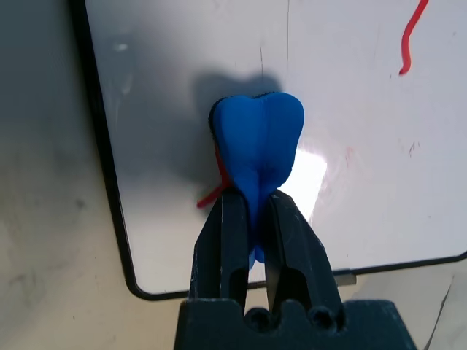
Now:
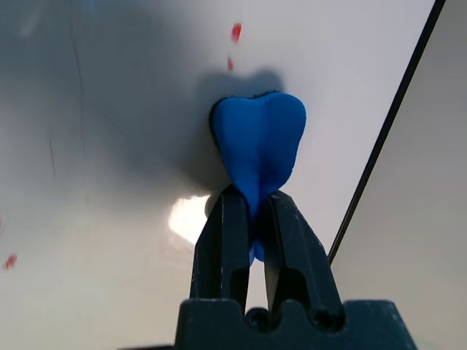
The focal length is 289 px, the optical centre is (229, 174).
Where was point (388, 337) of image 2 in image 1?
on the gripper
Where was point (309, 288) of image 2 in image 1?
on the gripper
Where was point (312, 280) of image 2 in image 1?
on the gripper
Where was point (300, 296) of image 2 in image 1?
on the gripper
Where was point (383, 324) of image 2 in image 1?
on the gripper
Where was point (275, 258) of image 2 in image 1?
on the gripper
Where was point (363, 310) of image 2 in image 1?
on the gripper
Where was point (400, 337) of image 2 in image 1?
on the gripper
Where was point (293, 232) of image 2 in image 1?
on the gripper
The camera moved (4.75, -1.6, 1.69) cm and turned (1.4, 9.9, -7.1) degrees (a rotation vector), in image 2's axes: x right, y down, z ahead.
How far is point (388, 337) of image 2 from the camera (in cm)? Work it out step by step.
In image 1: it moves with the camera, so can't triangulate
Depth by eye ≈ 6.1 cm
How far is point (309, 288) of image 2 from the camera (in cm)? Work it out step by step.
In image 1: it moves with the camera, so can't triangulate
Depth by eye ≈ 7.6 cm
